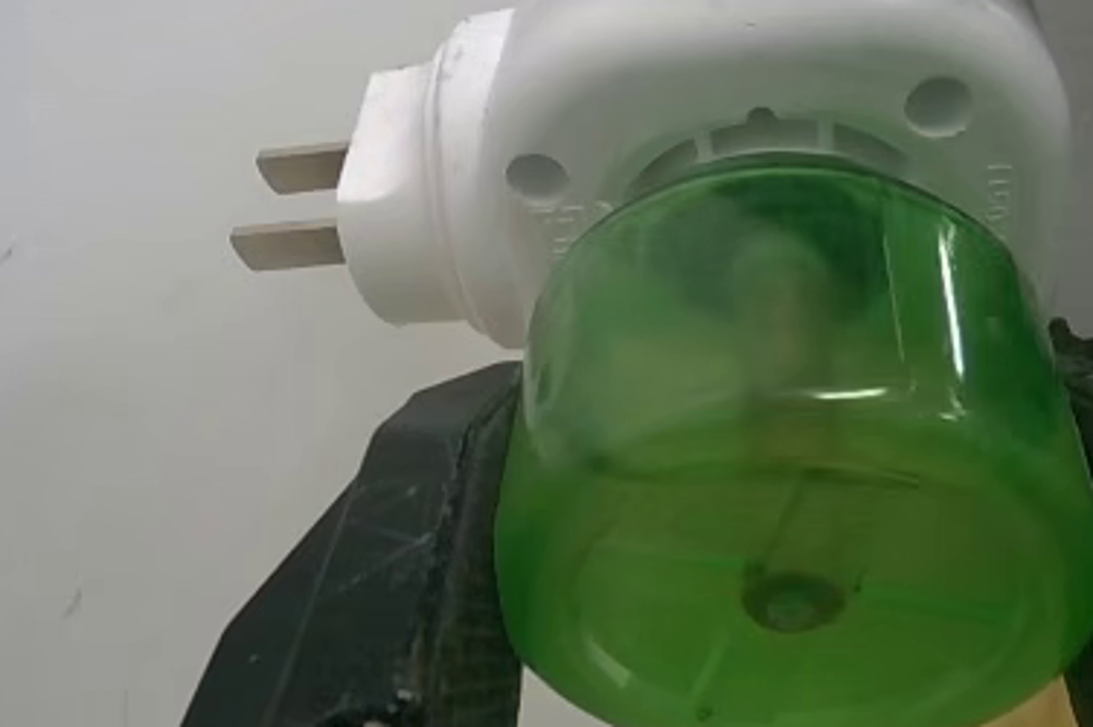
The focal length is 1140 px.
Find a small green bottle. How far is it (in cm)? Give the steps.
Position in the image: (797, 519)
Edge pixels: (497, 530), (1063, 397)
Size in the image = sqrt((1063 - 497)^2 + (530 - 397)^2) = 581 px
True size ≈ 3.8 cm
Depth = focal length * true size / size in the image = 1140 * 3.8 / 581 = 7.5 cm
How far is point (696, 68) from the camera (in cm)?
8.5
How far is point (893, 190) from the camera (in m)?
0.083
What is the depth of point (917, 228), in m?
0.080
